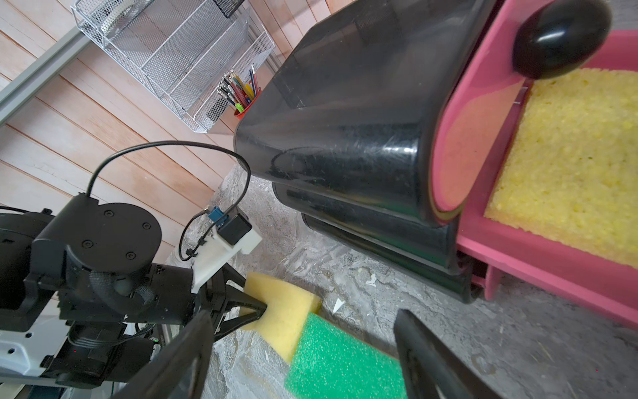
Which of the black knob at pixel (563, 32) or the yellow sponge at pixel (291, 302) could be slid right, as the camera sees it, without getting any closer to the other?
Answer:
the black knob
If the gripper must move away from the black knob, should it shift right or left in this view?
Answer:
left
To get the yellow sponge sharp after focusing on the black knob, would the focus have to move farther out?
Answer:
yes
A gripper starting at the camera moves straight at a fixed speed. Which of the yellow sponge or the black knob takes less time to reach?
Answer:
the black knob
